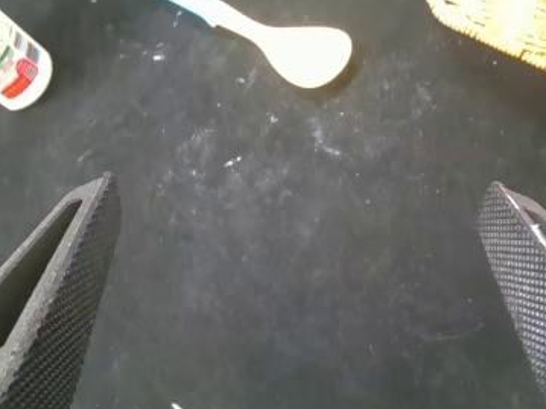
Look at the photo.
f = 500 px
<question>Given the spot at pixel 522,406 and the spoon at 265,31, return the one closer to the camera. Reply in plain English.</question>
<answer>The spot at pixel 522,406 is nearer the lens.</answer>
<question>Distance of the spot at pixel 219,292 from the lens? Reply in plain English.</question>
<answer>Maybe 0.280 metres.</answer>
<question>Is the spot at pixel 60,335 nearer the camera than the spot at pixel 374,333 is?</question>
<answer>Yes</answer>
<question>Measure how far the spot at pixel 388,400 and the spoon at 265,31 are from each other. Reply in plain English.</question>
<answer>0.232 metres or so.</answer>
